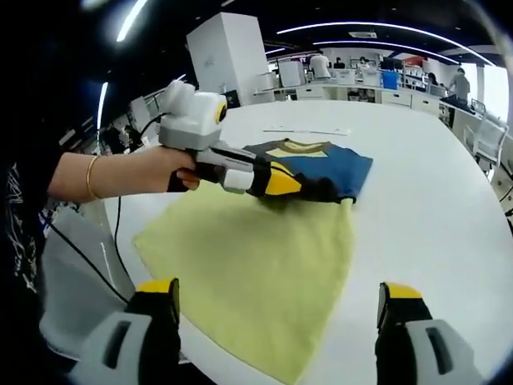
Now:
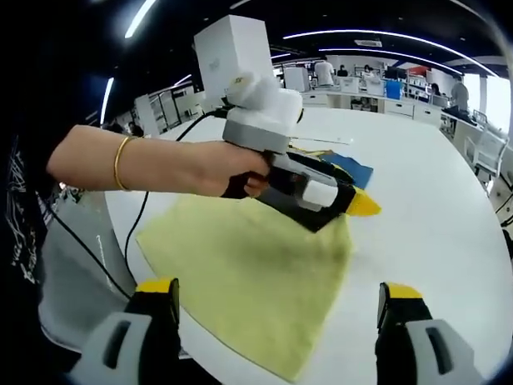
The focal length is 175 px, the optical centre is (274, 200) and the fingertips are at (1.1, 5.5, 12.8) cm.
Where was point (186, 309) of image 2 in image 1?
[184, 313]
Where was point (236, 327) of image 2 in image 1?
[234, 330]
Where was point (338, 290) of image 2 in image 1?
[339, 289]
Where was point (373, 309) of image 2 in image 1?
[374, 308]
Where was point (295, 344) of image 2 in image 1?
[295, 345]
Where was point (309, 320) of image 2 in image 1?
[309, 321]
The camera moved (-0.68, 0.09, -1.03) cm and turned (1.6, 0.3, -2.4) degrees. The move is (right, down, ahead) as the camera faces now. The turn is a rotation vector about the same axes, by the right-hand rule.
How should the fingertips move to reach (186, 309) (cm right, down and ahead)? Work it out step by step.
Match in image 1: (184, 313)
Lens distortion: too large to triangulate
Depth ~ 16.4 cm
Right of the camera ~ -10.8 cm
Down from the camera ~ 13.4 cm
Offset = (right, down, depth) - fingertips = (-10.8, 13.4, 16.4) - (1.1, 5.5, 12.8) = (-11.9, 7.9, 3.6) cm
Would the fingertips close on that exact spot? no
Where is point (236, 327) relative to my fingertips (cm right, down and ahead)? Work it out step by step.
Match in image 1: (234, 330)
Lens distortion: too large to triangulate
Depth ~ 14.5 cm
Right of the camera ~ -4.1 cm
Down from the camera ~ 13.4 cm
Offset = (right, down, depth) - fingertips = (-4.1, 13.4, 14.5) - (1.1, 5.5, 12.8) = (-5.2, 7.9, 1.7) cm
Would the fingertips close on that exact spot? no
